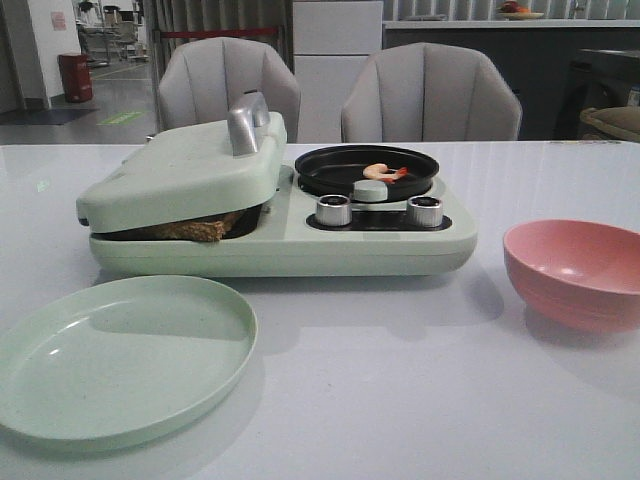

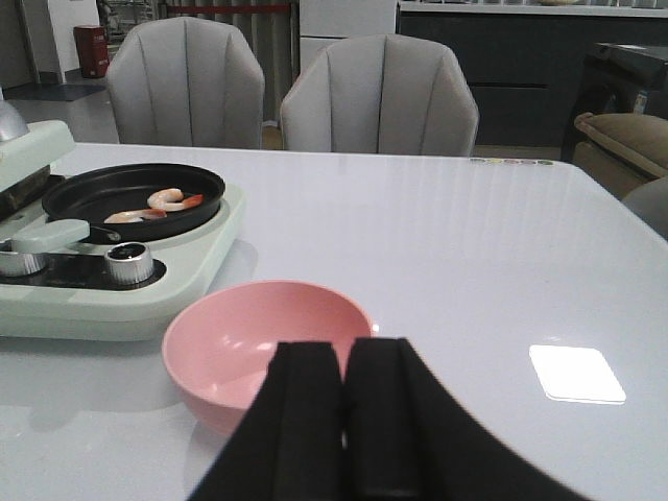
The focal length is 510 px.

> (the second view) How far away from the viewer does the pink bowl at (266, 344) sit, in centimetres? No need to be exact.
approx. 38 centimetres
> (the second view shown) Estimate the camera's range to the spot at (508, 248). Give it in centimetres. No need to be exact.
approx. 58 centimetres
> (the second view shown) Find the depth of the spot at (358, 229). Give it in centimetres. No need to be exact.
approx. 62 centimetres
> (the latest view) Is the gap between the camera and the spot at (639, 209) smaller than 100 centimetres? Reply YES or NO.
YES
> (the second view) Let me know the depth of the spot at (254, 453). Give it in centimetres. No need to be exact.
approx. 8 centimetres
